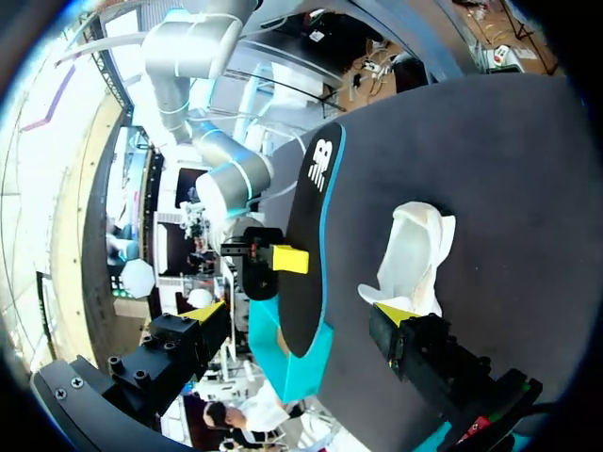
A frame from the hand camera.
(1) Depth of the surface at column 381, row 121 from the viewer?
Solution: Roughly 0.42 meters
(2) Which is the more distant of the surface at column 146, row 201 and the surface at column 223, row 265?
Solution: The surface at column 146, row 201
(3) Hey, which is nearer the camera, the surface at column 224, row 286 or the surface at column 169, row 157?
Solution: The surface at column 224, row 286
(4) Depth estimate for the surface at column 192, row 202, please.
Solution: Roughly 3.17 meters
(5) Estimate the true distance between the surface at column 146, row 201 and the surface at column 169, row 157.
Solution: Roughly 1.50 meters
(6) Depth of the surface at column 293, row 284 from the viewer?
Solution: Roughly 0.22 meters
